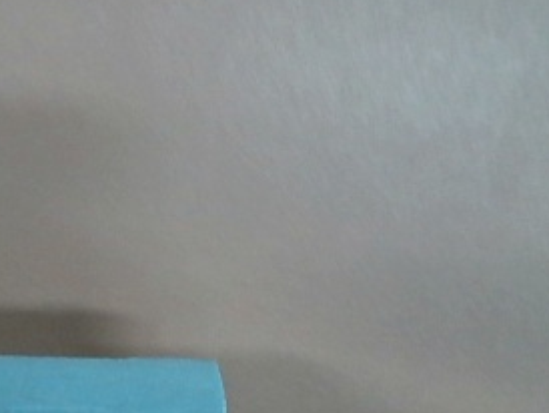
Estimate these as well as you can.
Camera-to-spot at pixel (x=543, y=223) range?
25.7 cm

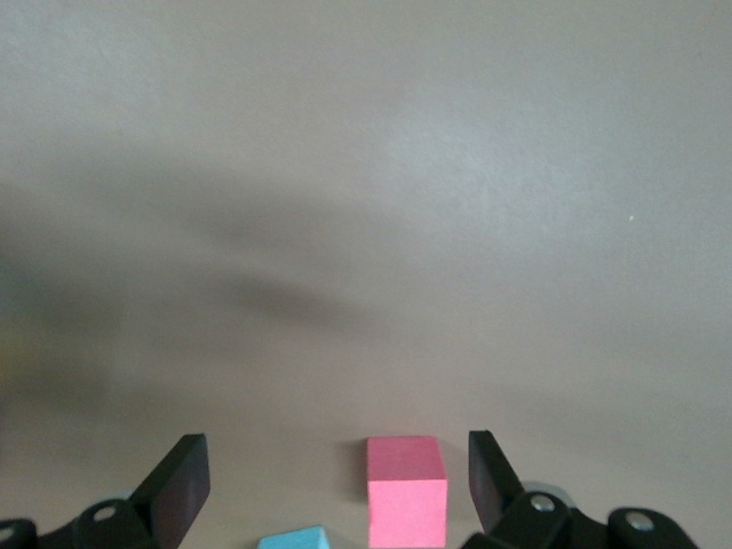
Camera-to-red cube @ (x=407, y=490) range?
32.4 cm

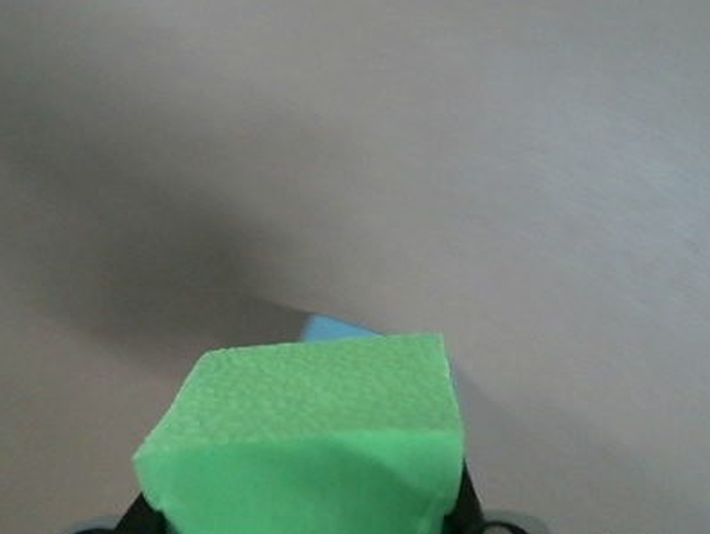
Camera-to-green cube @ (x=310, y=477) range?
12.4 cm

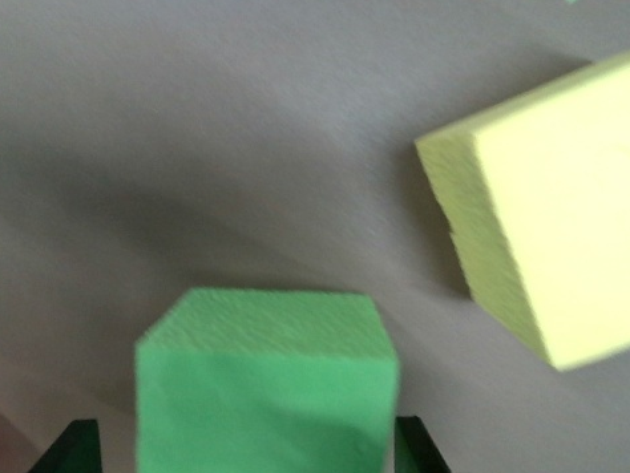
Camera-to-green block @ (x=266, y=436) range?
11.1 cm

